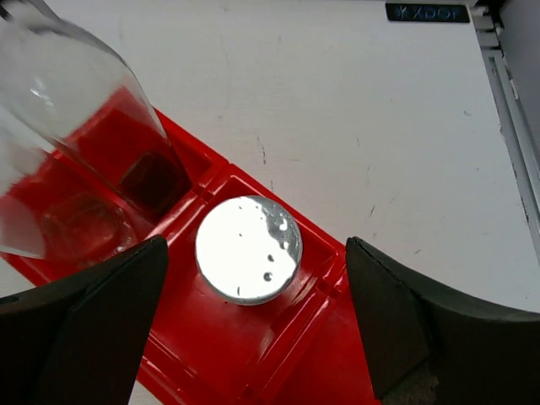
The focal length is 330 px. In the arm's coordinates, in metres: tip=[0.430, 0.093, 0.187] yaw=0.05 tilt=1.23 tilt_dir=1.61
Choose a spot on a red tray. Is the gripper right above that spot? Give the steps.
Red tray: pixel (289, 349)
Where the gripper would land: (257, 255)
Offset right in the picture ≈ 0.022 m
Offset up in the picture ≈ -0.051 m
Picture right, in the arm's axes = (cos(yaw), sin(yaw)) = (cos(0.05), sin(0.05)) = (0.999, 0.050)
Picture up, in the arm's axes = (-sin(yaw), cos(yaw)) = (-0.050, 0.999)
Move = offset right * picture right + offset up * picture up = 0.022 * (0.999, 0.050) + (-0.051) * (-0.050, 0.999) = (0.025, -0.050) m
Target = tip + move = (0.430, 0.093) + (0.025, -0.050) = (0.455, 0.043) m
Length of the move = sqrt(0.025^2 + (-0.050)^2) = 0.056 m
Lined up (within 0.02 m)? 0.056 >= 0.02, so no
